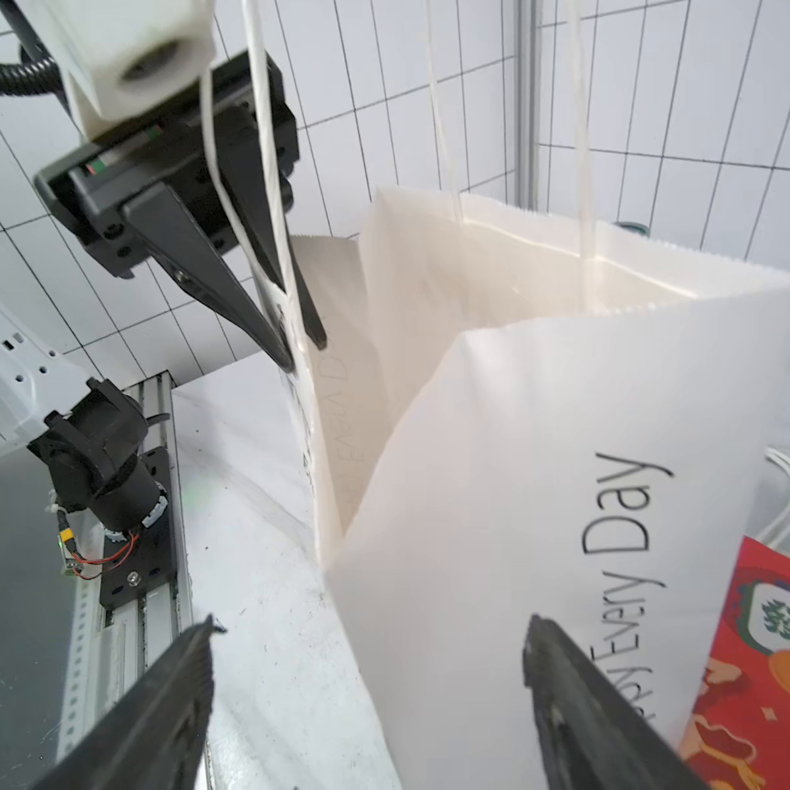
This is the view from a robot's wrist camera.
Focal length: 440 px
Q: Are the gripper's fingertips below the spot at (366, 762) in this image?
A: No.
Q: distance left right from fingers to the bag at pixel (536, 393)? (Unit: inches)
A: Roughly 1.5in right.
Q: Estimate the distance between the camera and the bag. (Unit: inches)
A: Maybe 3.9in.
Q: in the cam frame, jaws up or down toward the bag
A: Go up to aim at the bag.
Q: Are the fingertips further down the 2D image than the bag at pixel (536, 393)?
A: Yes.
